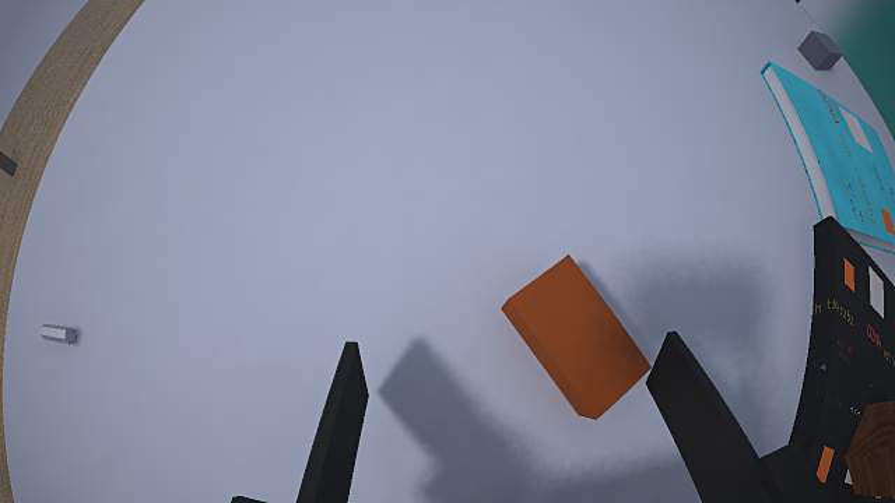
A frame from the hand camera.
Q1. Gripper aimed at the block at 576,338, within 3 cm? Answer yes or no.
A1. Yes.

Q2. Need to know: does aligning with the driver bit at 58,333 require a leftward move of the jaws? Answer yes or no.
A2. Yes.

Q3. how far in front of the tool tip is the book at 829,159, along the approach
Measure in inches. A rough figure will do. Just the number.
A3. 3

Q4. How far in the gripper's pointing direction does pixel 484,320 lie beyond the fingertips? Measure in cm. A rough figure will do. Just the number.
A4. 2

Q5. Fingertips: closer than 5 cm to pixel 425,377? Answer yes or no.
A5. Yes.

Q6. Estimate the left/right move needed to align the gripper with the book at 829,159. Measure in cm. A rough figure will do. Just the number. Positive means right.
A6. 22

